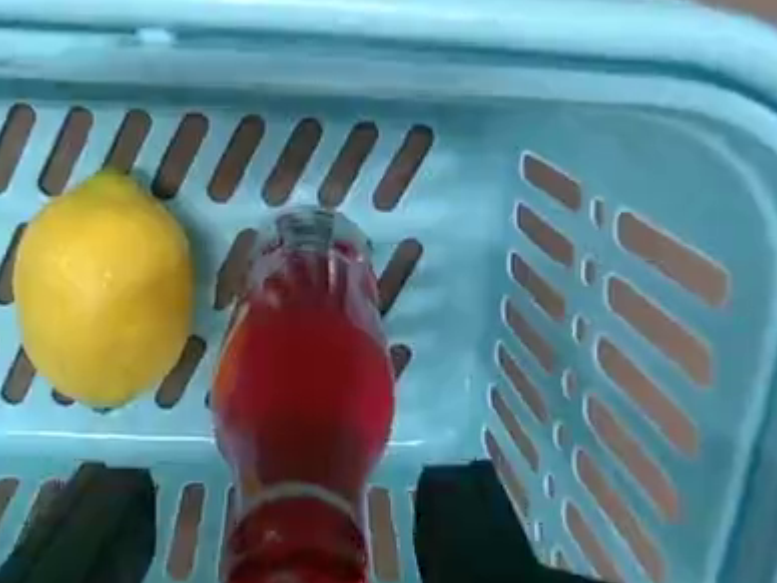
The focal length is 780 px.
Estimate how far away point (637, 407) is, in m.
0.21
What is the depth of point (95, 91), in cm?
29.2
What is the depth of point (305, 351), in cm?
20.2
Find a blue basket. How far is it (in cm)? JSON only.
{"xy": [645, 221], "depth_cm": 20.0}
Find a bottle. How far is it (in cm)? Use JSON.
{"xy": [303, 385], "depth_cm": 19.1}
